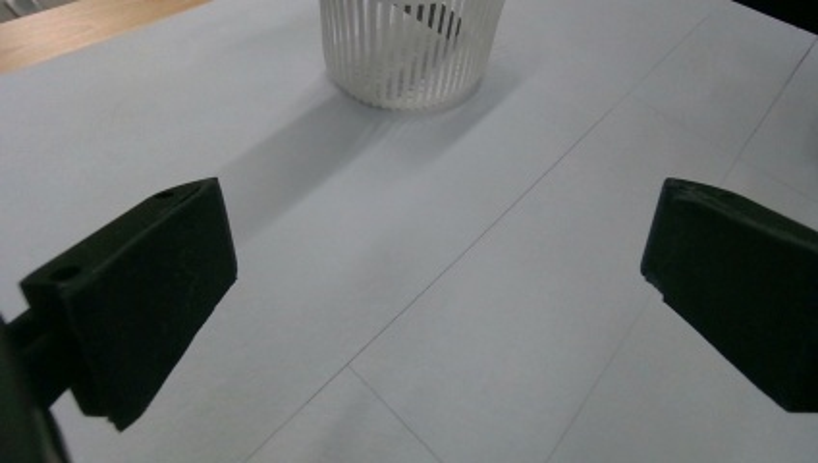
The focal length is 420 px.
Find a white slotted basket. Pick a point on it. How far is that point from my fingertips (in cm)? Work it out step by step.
Where the fingertips would meet: pixel (427, 213), depth ≈ 10.8 cm
White slotted basket: pixel (408, 47), depth ≈ 24.7 cm
Forward = object depth − fingertip depth = 24.7 − 10.8 = 13.9 cm
Right of the fingertips ≈ -0.5 cm
Down from the fingertips ≈ -10.4 cm
Total distance = √(forward² + right² + down²) = √(13.9² + (-0.5)² + (-10.4)²) = 17.4 cm
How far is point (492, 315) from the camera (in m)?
0.218
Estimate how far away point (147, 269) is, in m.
0.065
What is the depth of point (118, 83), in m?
0.282
